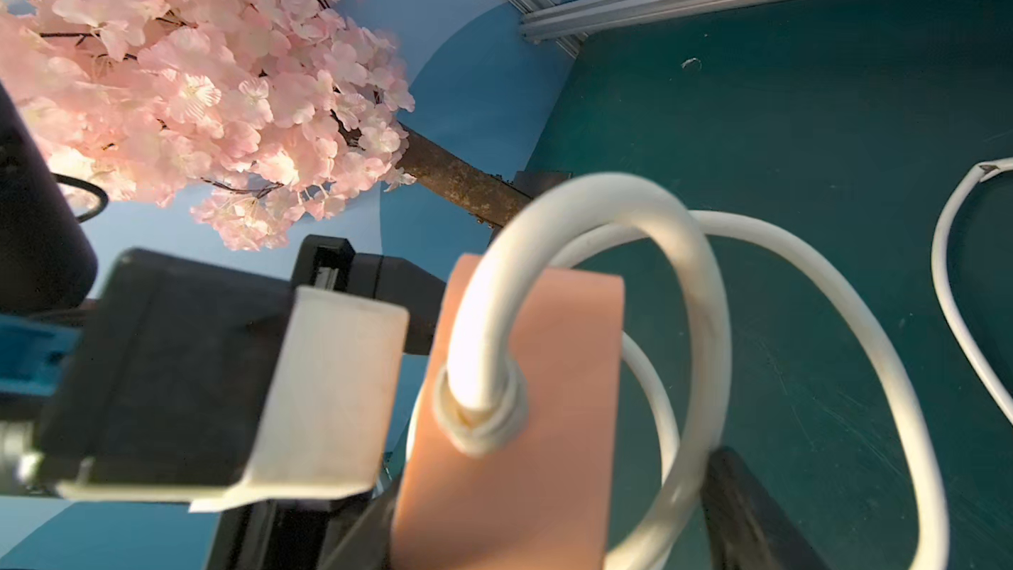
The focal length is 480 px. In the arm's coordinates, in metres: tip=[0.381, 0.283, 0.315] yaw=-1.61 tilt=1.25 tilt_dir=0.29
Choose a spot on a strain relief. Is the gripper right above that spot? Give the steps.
Strain relief: at (480, 413)
Going straight down, the gripper lands at: (565, 493)
Gap right in the picture ≈ 0.013 m (measured parallel to the ground, though from here the point appears left of the landing spot)
Gap up in the picture ≈ 0.005 m
Picture right, in the arm's axes = (cos(yaw), sin(yaw)) = (cos(-1.61), sin(-1.61)) = (-0.039, -0.999)
Picture up, in the arm's axes = (-sin(yaw), cos(yaw)) = (0.999, -0.039)
Move = gap right · picture right + gap up · picture up = 0.013 · (-0.039, -0.999) + 0.005 · (0.999, -0.039) = (0.004, -0.013) m
Target = tip + move = (0.381, 0.283) + (0.004, -0.013) = (0.385, 0.270) m
Distance to move = √(0.004² + (-0.013)²) = 0.014 m
Lined up (within 0.02 m)? 0.014 < 0.02, so yes
